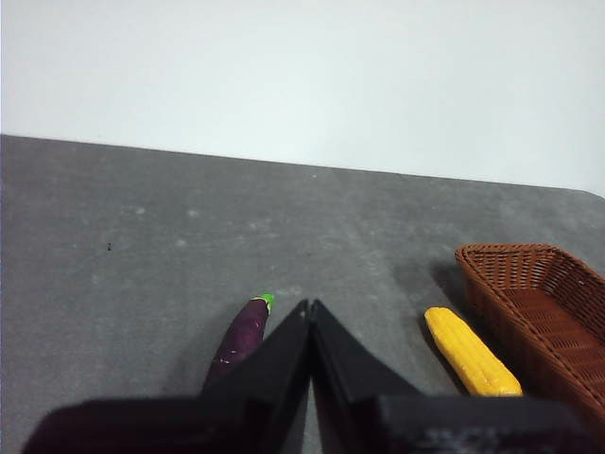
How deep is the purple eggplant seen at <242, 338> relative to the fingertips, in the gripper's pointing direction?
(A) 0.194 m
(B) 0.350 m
A
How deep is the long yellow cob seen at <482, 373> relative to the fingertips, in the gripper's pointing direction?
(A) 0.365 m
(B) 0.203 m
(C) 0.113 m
B
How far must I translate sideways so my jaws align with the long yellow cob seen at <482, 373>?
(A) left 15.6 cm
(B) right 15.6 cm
B
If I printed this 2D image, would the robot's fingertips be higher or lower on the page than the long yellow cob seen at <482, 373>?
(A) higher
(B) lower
A
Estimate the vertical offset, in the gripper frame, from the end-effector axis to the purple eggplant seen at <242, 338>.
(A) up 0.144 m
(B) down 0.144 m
B
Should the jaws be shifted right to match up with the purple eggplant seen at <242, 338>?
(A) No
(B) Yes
A
